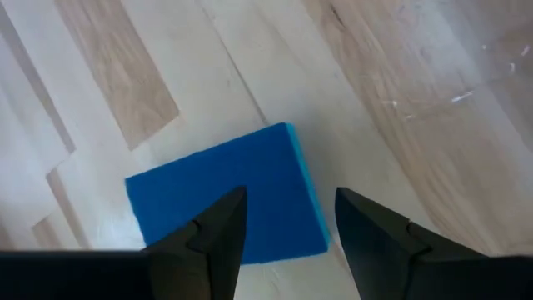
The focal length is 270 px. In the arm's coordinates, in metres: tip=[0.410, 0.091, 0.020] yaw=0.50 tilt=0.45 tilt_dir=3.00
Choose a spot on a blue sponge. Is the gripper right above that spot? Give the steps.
Blue sponge: at (256, 162)
Where the gripper would land: (303, 188)
Gap right in the picture ≈ -0.022 m
Gap up in the picture ≈ 0.011 m
Picture right, in the arm's axes = (cos(yaw), sin(yaw)) = (cos(0.50), sin(0.50)) = (0.878, 0.479)
Picture up, in the arm's axes = (-sin(yaw), cos(yaw)) = (-0.479, 0.878)
Move = gap right · picture right + gap up · picture up = -0.022 · (0.878, 0.479) + 0.011 · (-0.479, 0.878) = (-0.025, -0.001) m
New position = tip + move = (0.410, 0.091) + (-0.025, -0.001) = (0.385, 0.090) m
Length of the move = √((-0.025)² + (-0.001)²) = 0.025 m
Lined up (within 0.02 m)? 0.025 ≥ 0.02, so no
